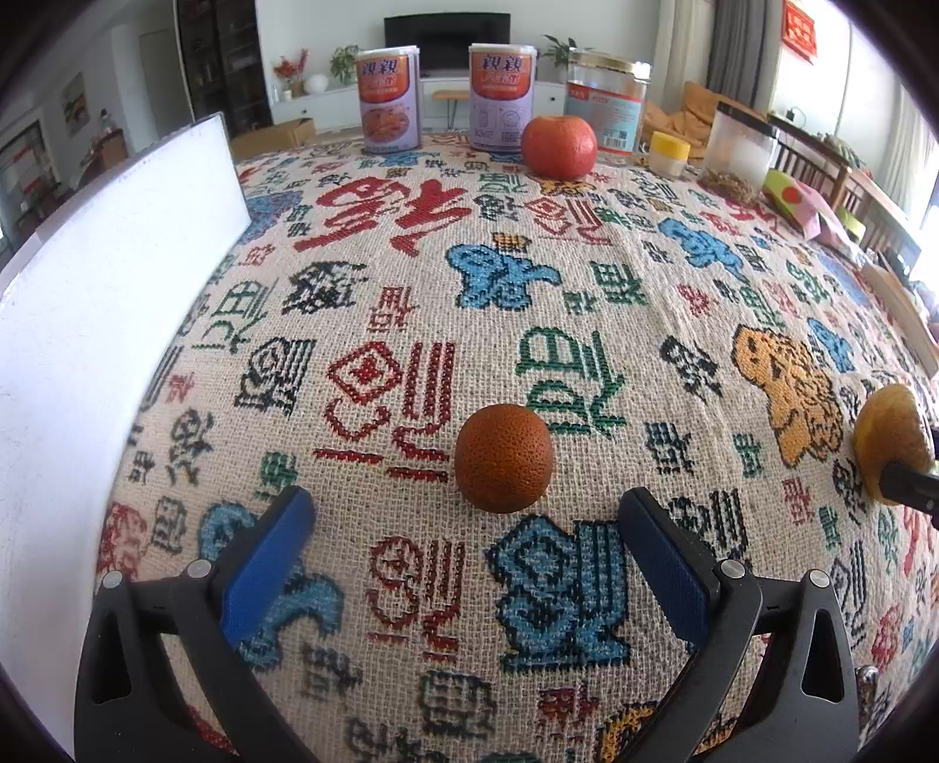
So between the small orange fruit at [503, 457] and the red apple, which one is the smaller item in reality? The small orange fruit
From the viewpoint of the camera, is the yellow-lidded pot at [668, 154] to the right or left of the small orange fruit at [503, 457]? Right
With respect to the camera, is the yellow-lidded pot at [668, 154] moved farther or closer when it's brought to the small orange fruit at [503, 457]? Closer
